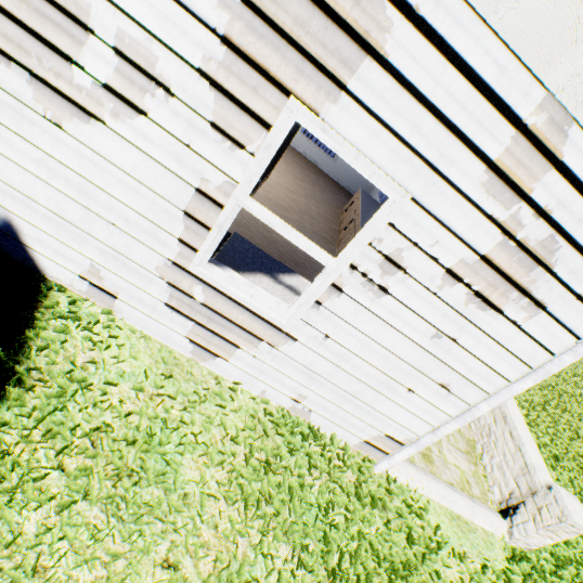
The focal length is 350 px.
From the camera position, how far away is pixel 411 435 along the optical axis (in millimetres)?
3753

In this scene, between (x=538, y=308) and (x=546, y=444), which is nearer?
(x=538, y=308)

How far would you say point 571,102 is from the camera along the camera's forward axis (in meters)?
1.99

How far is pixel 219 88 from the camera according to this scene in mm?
2290

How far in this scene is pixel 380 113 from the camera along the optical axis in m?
2.20

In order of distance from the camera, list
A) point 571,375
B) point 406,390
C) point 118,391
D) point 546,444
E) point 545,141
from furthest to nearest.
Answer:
point 571,375, point 546,444, point 406,390, point 118,391, point 545,141

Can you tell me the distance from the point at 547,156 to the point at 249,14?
2021 mm

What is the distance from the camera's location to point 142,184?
8.94ft

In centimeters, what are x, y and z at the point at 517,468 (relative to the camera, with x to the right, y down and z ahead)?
(339, 265, 491)

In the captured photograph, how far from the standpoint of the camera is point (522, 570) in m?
4.22

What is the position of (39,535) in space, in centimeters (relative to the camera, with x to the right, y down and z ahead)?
(-150, 147, 214)

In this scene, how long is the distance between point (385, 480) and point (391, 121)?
150 inches

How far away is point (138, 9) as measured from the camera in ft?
7.05

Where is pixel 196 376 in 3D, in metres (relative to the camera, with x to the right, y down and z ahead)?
(-0.95, 0.88, 3.58)

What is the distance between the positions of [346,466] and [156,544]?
6.77 feet

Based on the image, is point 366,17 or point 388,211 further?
point 388,211

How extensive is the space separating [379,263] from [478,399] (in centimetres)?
184

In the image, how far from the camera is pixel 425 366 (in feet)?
10.5

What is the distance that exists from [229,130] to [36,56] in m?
1.29

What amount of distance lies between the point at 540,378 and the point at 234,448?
283 centimetres

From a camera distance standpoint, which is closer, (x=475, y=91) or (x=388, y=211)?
(x=475, y=91)

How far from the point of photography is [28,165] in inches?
110

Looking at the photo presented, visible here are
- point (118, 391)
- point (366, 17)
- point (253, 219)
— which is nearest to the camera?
point (366, 17)
